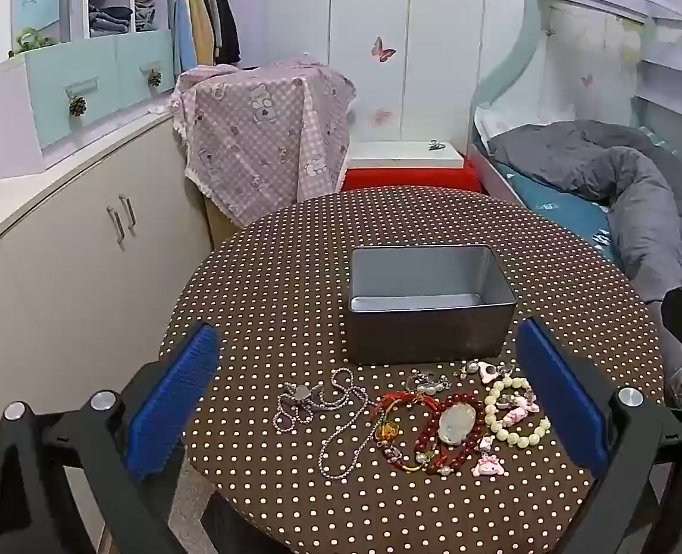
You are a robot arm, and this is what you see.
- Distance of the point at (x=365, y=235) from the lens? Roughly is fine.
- Approx. 0.50 metres.
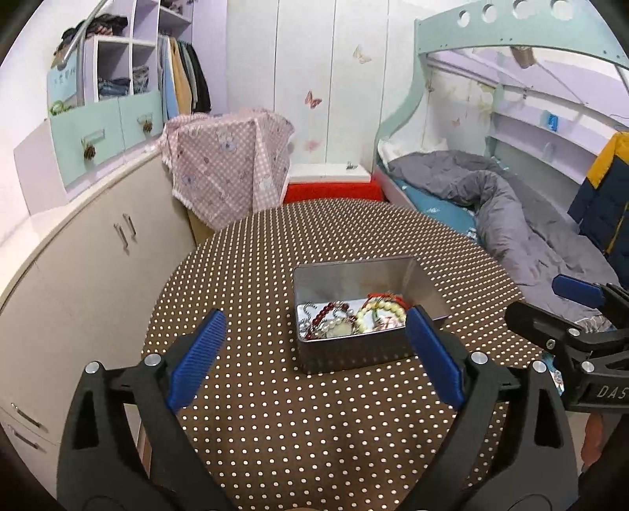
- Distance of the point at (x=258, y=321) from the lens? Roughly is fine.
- Approx. 0.27 metres.
